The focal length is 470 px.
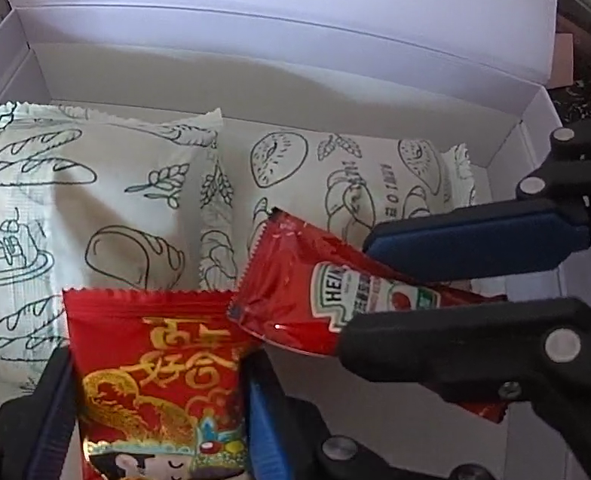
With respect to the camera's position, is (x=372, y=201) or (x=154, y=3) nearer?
(x=372, y=201)

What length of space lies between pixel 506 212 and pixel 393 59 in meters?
0.087

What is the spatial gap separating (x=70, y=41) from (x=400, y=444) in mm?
195

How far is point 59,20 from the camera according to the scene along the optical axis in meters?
0.151

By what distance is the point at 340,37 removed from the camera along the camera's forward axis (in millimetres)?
160

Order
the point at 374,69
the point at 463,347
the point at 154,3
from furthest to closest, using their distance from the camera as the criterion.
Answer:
1. the point at 374,69
2. the point at 154,3
3. the point at 463,347

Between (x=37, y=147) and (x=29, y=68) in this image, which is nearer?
(x=37, y=147)

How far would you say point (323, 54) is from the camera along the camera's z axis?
0.166m

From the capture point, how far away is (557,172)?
0.354 ft

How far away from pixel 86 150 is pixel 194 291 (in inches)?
2.06

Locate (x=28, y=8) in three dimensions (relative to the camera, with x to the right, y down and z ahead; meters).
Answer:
(-0.100, -0.094, 0.144)

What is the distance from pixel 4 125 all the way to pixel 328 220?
0.102 m

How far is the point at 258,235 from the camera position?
12.7 centimetres

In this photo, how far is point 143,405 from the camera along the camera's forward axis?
0.314 ft

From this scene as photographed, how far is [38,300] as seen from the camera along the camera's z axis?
10.5 cm

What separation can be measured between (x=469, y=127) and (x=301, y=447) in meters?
0.156

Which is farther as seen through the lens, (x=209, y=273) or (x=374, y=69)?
(x=374, y=69)

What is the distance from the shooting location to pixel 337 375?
0.488 feet

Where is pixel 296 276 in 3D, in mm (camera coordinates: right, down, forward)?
(0, 8, 108)

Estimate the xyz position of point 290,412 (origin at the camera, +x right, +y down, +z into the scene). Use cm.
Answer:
(0.0, 3.5, 9.1)

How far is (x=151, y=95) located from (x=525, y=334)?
0.554 feet

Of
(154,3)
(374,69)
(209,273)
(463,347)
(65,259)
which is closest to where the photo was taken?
(463,347)

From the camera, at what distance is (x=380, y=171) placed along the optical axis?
0.439 feet
